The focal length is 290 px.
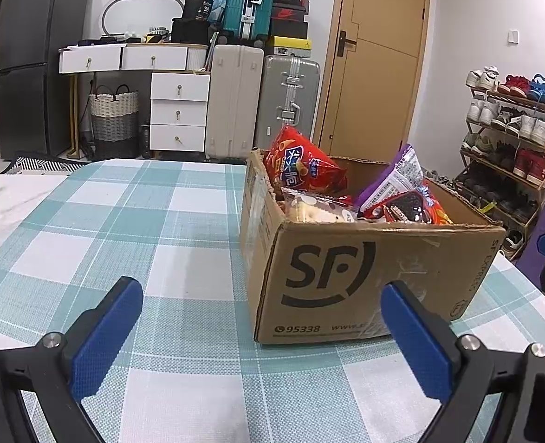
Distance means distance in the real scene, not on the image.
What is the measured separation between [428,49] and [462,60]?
52.8cm

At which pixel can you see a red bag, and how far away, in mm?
[302,169], 265 mm

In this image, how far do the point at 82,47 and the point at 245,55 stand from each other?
113.7 centimetres

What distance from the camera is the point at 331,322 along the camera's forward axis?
0.21 metres

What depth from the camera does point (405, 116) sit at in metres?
2.68

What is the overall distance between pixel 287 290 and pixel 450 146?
2.78 m

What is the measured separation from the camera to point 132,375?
17.1cm

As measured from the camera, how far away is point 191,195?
442 millimetres

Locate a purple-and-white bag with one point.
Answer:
(395, 180)

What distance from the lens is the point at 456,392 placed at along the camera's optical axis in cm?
4.9

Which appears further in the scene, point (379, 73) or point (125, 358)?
point (379, 73)

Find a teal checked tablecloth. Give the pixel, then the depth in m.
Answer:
[177, 241], 0.331 m

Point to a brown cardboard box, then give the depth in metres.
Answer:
(362, 273), 0.191 metres

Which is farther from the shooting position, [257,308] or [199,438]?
[257,308]

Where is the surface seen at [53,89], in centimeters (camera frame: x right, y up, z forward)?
(-148.8, 86.2, 135.3)

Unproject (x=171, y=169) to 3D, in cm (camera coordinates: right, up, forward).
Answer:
(-19.6, 9.9, 52.3)

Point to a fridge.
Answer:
(33, 50)

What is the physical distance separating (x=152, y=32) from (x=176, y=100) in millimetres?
632

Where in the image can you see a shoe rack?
[511,148]

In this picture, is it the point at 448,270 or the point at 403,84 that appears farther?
the point at 403,84

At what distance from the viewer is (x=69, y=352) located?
0.180 ft

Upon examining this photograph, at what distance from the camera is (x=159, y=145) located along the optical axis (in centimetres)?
186.5

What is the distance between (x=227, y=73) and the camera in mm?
1693
